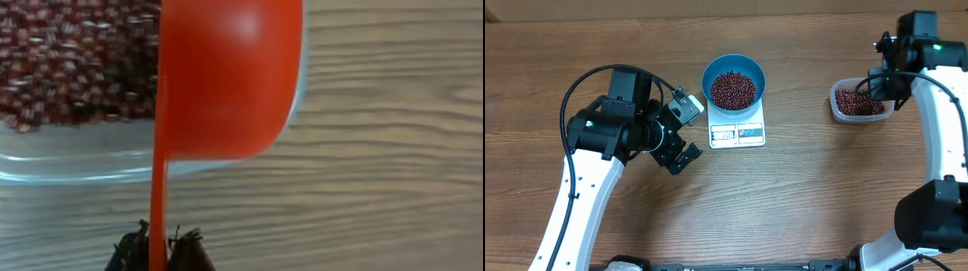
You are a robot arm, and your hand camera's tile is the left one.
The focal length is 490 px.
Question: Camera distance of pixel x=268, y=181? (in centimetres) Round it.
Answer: 31 cm from the camera.

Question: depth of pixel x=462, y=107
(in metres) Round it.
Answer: Approximately 0.34 m.

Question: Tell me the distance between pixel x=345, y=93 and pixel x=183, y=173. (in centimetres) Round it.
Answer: roughly 11 cm

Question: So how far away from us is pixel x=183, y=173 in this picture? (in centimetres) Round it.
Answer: It's 29 cm away.

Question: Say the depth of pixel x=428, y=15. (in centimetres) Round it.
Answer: It's about 32 cm away.

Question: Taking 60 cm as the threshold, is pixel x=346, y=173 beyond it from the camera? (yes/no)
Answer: No

